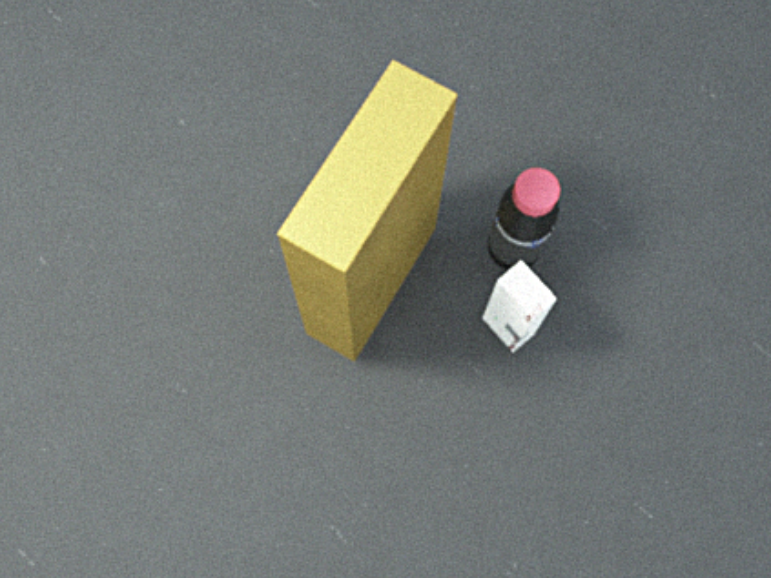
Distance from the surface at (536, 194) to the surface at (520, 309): 8 cm
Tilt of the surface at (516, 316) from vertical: 0 deg
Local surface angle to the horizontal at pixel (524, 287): 1 deg
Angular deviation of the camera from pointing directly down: 16 deg
